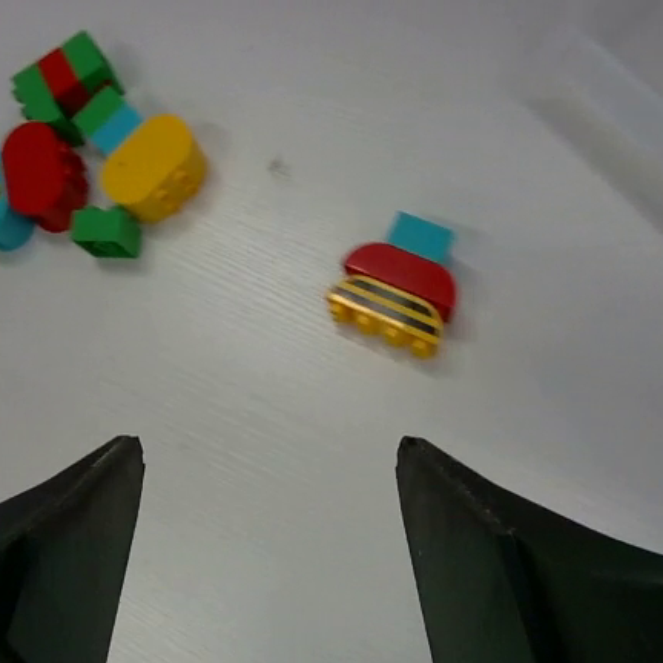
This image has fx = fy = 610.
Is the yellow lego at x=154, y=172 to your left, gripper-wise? Yes.
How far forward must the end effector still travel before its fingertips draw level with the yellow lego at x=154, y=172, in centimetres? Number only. 23.4
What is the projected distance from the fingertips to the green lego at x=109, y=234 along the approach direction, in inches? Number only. 8.1
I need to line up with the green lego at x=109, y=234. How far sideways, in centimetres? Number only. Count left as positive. +9.3
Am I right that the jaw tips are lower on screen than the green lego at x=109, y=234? Yes.
